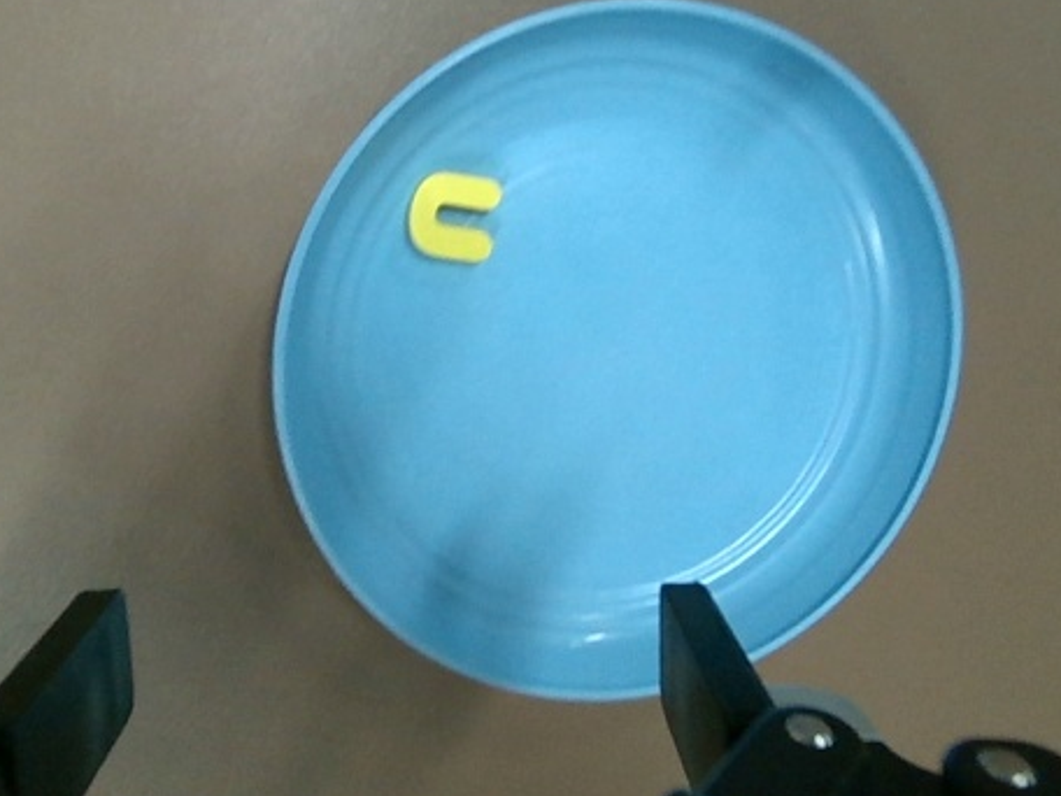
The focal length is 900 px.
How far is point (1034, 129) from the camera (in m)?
0.284
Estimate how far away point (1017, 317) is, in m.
0.293
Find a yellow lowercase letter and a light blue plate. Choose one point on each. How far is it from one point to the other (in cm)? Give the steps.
Yellow lowercase letter: at (452, 219), depth ≈ 25.3 cm
Light blue plate: at (824, 175), depth ≈ 26.2 cm
Offset across the image ≈ 11.0 cm
Depth offset = 26.2 − 25.3 = 0.9 cm
Straight-line distance = √(offset across the image² + depth offset²) = √(11.0² + 0.9²) = 11.0 cm
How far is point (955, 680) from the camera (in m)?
0.310
